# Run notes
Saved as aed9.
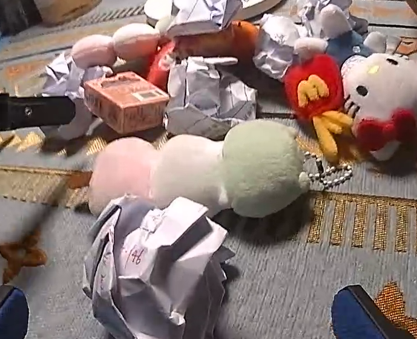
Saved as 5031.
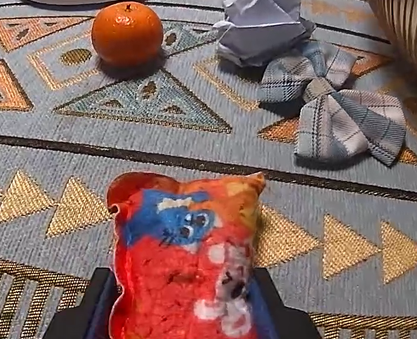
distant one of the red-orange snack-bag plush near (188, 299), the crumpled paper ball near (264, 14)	The crumpled paper ball.
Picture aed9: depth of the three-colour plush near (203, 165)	17.6 cm.
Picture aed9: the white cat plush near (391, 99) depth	17.7 cm.
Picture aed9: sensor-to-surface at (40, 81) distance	38.8 cm.
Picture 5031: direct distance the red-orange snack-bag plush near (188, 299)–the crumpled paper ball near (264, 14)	13.7 cm.
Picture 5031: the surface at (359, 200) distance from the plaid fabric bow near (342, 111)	4.2 cm.
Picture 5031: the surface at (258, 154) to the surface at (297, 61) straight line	5.7 cm.
